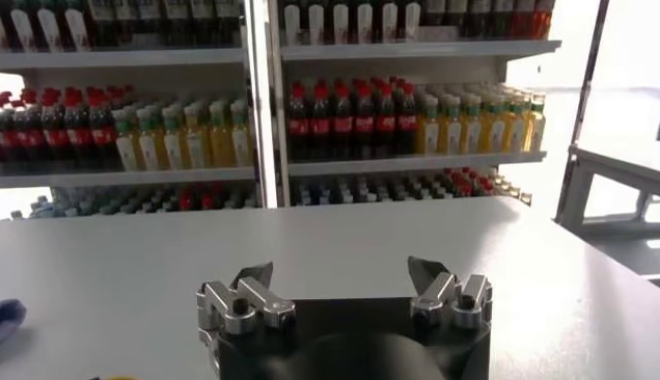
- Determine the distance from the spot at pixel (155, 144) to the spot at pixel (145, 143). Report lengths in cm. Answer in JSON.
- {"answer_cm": 2.9}
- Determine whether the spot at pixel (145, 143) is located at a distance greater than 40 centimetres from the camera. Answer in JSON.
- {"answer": true}
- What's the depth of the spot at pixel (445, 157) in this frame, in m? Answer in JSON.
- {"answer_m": 1.138}
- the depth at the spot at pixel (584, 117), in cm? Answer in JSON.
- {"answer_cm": 103.3}
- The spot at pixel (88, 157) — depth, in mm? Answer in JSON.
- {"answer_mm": 1102}
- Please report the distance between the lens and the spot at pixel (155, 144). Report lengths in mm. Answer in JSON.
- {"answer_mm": 1096}
